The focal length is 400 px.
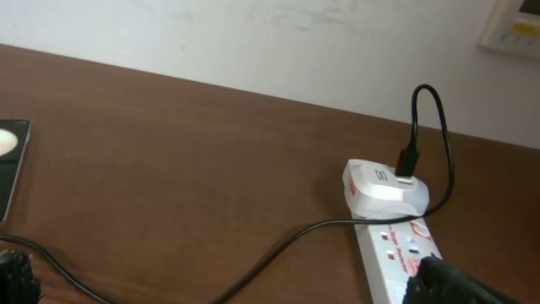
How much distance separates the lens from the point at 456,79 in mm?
617

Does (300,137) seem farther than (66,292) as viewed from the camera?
Yes

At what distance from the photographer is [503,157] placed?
24.69 inches

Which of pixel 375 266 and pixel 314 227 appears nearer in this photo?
pixel 375 266

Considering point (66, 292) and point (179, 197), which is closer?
point (66, 292)

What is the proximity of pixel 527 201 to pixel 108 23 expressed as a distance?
0.61 metres

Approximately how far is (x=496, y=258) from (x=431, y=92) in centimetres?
28.7

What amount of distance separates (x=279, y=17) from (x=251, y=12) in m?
0.04

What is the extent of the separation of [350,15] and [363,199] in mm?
307

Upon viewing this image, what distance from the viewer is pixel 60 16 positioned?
0.55 m

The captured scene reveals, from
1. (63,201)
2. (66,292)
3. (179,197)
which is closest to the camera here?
(66,292)

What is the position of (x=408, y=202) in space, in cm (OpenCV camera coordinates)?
(12.3, 4.5, 37.6)

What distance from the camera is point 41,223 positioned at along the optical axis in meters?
0.31

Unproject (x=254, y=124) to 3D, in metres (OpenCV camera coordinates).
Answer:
(-0.023, -0.038, 0.537)

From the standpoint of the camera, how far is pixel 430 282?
94 millimetres

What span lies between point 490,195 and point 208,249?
1.225 ft

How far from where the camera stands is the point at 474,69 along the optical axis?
0.61m

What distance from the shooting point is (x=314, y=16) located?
0.56 meters

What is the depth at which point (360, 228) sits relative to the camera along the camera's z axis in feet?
1.25

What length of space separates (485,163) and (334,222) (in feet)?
1.04

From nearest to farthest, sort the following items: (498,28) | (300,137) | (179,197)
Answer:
(179,197)
(300,137)
(498,28)

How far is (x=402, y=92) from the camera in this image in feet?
2.06

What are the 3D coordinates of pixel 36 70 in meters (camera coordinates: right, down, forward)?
(-0.334, -0.116, 0.526)
